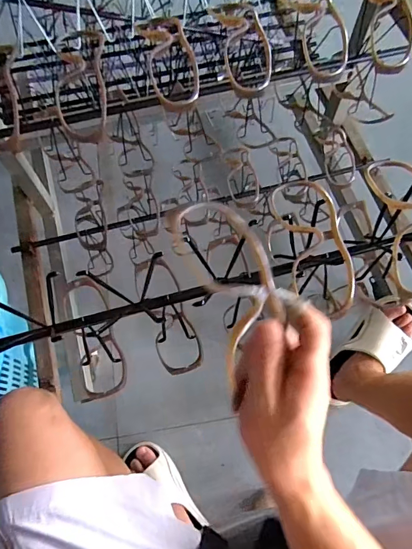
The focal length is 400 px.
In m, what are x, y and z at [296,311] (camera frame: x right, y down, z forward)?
(0.063, 0.025, 0.277)

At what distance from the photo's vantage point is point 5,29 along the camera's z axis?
0.644m

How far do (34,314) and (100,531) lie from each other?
14.22 inches

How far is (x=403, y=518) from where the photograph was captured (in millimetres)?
376

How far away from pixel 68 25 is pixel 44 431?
2.088 ft

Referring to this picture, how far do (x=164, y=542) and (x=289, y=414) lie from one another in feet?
0.885

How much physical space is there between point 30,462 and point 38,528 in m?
0.059

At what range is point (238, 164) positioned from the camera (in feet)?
2.296

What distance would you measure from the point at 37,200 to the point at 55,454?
0.515 m

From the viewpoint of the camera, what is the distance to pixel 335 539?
262mm

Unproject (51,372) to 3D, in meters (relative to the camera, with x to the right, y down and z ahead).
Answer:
(-0.244, 0.155, 0.629)

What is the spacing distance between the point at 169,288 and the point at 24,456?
0.422 metres

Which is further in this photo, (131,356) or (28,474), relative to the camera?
(131,356)

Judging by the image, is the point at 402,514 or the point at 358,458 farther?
the point at 358,458

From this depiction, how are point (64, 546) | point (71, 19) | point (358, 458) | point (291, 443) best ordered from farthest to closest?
point (358, 458) > point (71, 19) > point (64, 546) > point (291, 443)

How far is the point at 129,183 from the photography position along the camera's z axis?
2.217 ft

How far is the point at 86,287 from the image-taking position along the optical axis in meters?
0.774

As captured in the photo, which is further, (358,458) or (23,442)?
(358,458)

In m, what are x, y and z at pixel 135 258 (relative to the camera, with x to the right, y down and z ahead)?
(-0.137, -0.031, 0.771)

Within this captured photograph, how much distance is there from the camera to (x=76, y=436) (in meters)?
0.438

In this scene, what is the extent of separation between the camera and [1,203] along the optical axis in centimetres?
86.9

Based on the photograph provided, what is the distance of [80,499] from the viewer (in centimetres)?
40.3

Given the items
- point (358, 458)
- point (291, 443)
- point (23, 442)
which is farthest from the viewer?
point (358, 458)
